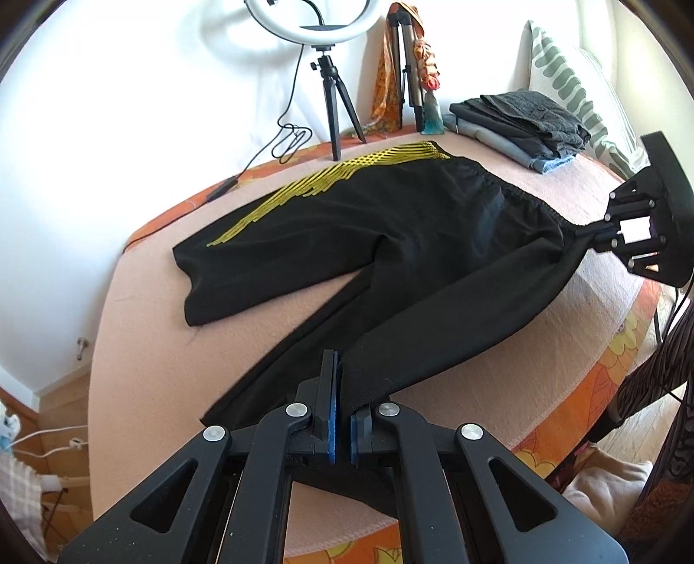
Can you tell how far the pink blanket seen at (x=143, y=329) is from the camera?

I'd say 26.3 cm.

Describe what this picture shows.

A gripper holds part of a pair of black pants with yellow stripes on a pink-covered surface, while a second gripper on the right holds the waist end.

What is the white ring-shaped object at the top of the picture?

A ring light

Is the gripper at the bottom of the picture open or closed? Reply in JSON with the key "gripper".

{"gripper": "closed"}

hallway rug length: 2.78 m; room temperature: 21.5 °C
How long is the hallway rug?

The hallway rug is 2.78 m long.

Estimate the distance from the camera to the spot at (x=503, y=388).

That's 16.5 cm.

